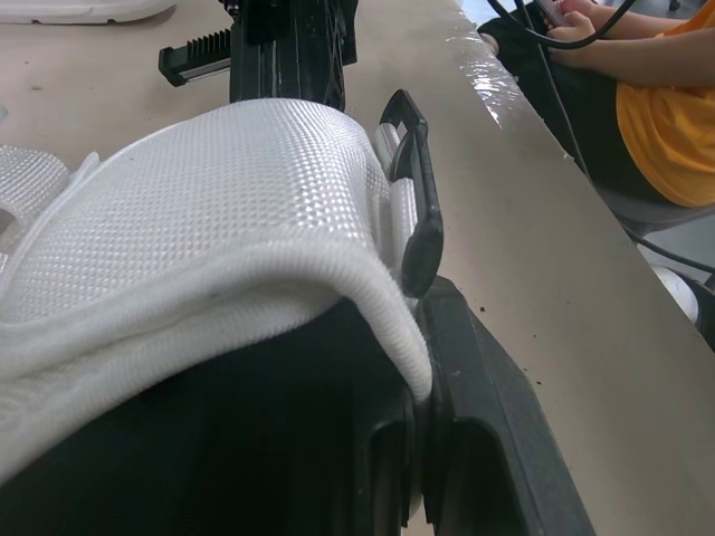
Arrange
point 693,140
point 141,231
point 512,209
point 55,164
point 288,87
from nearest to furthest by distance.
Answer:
point 141,231 → point 55,164 → point 288,87 → point 512,209 → point 693,140

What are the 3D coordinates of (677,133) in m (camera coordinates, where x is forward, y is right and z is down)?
(0.723, 0.530, -0.219)

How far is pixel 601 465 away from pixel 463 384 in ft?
0.23

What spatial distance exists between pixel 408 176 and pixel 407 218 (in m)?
0.02

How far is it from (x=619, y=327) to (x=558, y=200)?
6.4 centimetres

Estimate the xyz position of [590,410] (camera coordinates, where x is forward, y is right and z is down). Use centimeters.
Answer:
(11.5, 6.1, 3.9)

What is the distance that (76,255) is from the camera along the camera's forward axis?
6.2 cm

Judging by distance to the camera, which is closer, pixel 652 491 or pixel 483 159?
pixel 652 491

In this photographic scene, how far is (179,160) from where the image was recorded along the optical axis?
2.85 inches

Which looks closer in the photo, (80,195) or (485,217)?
(80,195)

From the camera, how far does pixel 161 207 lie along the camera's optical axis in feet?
0.21

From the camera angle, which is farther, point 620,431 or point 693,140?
point 693,140

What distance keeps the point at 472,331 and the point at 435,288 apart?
1.0 cm

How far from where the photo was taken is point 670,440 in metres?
0.11

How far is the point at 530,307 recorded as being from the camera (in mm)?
139

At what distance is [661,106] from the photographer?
28.80 inches

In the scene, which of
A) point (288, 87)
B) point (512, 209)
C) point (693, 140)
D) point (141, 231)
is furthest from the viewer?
point (693, 140)

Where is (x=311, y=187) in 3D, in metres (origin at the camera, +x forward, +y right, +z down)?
(0.060, -0.007, -0.011)

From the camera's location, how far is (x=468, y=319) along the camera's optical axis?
2.75 inches

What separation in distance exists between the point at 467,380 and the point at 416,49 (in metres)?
0.27

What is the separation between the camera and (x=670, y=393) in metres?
0.12

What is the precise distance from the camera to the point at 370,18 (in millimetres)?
305

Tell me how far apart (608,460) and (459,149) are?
0.14 m
